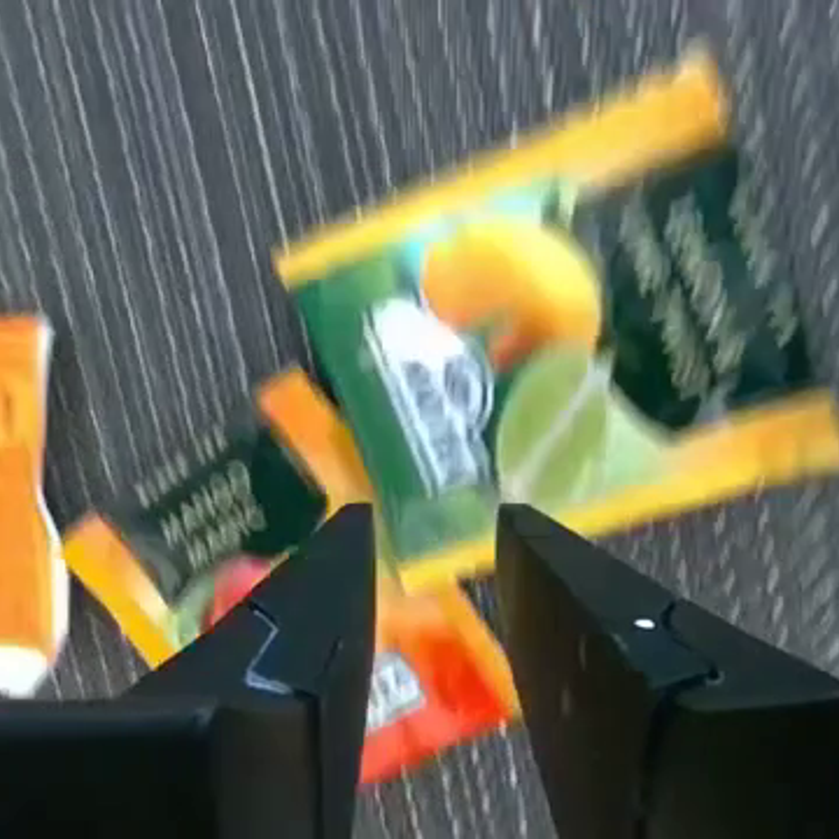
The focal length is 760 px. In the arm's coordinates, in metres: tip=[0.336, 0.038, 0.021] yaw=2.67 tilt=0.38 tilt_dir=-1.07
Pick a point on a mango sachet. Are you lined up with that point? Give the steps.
Mango sachet: pixel (196, 541)
Spot straight below the gripper: (480, 503)
Error right in the image ≈ -0.055 m
Error up in the image ≈ -0.013 m
Image right, in the arm's axes = (cos(yaw), sin(yaw)) = (cos(2.67), sin(2.67)) = (-0.891, 0.454)
Image up, in the arm's axes = (-sin(yaw), cos(yaw)) = (-0.454, -0.891)
Move = error right × image right + error up × image up = -0.055 × (-0.891, 0.454) + (-0.013) × (-0.454, -0.891) = (0.055, -0.013) m
Target = tip + move = (0.336, 0.038) + (0.055, -0.013) = (0.391, 0.025) m
Length of the move = √(0.055² + (-0.013)²) = 0.057 m
Lined up (within 0.02 m)? 0.057 ≥ 0.02, so no
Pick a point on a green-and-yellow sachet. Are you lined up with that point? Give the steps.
Green-and-yellow sachet: pixel (569, 350)
Spot straight below the gripper: (480, 503)
Error right in the image ≈ 0.014 m
Error up in the image ≈ 0.026 m
Image right, in the arm's axes = (cos(yaw), sin(yaw)) = (cos(2.67), sin(2.67)) = (-0.891, 0.454)
Image up, in the arm's axes = (-sin(yaw), cos(yaw)) = (-0.454, -0.891)
Move = error right × image right + error up × image up = 0.014 × (-0.891, 0.454) + 0.026 × (-0.454, -0.891) = (-0.024, -0.017) m
Target = tip + move = (0.336, 0.038) + (-0.024, -0.017) = (0.312, 0.021) m
Length of the move = √((-0.024)² + (-0.017)²) = 0.029 m
Lined up (within 0.02 m)? 0.029 ≥ 0.02, so no
